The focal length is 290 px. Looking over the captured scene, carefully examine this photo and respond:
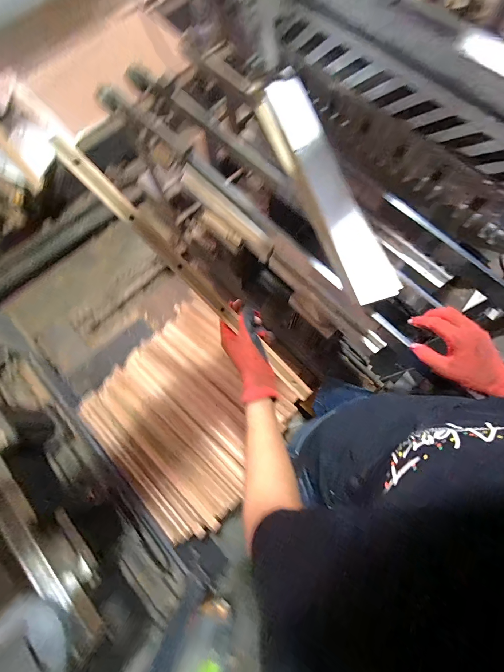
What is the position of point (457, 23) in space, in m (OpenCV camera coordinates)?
(0.286, -0.435, 0.405)

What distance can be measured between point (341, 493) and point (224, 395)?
64.5 centimetres

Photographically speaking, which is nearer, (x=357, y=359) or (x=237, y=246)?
(x=237, y=246)

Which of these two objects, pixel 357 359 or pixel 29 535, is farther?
pixel 357 359

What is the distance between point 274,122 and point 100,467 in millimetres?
1066

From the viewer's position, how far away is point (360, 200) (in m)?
0.680

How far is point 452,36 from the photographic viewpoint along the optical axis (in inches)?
16.14

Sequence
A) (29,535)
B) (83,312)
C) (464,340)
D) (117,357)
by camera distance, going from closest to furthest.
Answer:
(464,340) → (29,535) → (117,357) → (83,312)

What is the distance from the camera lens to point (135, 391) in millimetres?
960

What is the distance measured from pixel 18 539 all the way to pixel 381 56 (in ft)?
3.594

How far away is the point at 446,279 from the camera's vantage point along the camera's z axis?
0.684 meters

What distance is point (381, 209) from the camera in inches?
26.33

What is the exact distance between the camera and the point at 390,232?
708mm

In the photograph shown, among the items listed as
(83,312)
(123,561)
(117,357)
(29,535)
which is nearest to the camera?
(29,535)

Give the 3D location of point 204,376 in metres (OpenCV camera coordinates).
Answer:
(-0.163, 0.139, 1.008)

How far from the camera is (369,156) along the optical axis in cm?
67.1

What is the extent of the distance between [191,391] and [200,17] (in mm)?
968

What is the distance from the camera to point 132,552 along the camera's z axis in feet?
2.669

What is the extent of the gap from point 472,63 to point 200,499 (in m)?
1.125

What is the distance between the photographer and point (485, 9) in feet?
1.951

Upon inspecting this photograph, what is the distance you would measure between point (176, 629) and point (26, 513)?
47.7 centimetres

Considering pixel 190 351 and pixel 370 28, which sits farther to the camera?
pixel 190 351

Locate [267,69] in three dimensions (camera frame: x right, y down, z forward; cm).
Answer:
(3.6, -59.9, 65.5)
